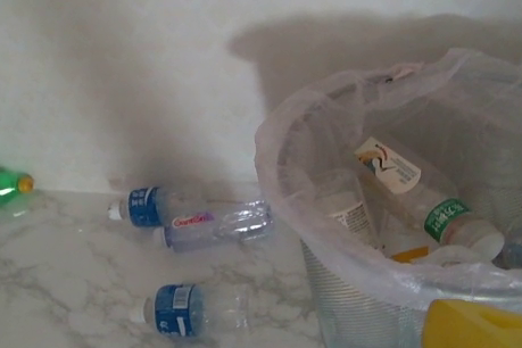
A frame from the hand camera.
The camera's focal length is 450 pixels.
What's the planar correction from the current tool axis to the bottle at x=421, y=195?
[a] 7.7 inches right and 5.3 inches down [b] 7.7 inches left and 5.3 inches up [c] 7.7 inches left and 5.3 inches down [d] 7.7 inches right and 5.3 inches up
a
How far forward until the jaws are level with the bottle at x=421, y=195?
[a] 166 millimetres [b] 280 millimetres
b
